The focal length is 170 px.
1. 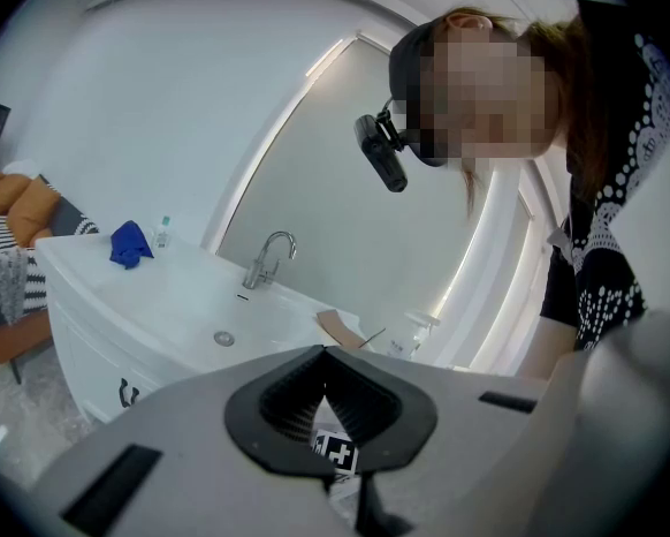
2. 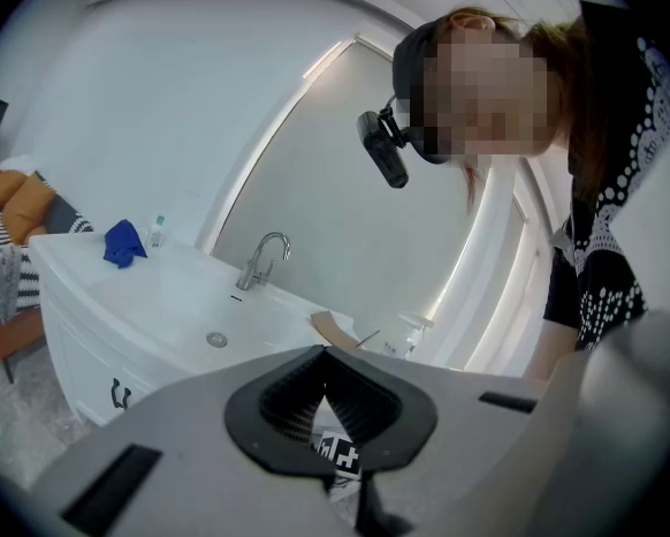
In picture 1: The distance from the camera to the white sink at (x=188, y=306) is 0.356 metres.
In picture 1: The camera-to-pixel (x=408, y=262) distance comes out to 1.076 metres.
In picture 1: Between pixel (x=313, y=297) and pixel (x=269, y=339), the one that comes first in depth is pixel (x=269, y=339).
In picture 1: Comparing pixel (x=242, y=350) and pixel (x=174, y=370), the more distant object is pixel (x=242, y=350).
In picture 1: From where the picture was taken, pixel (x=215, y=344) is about 0.302 metres away.
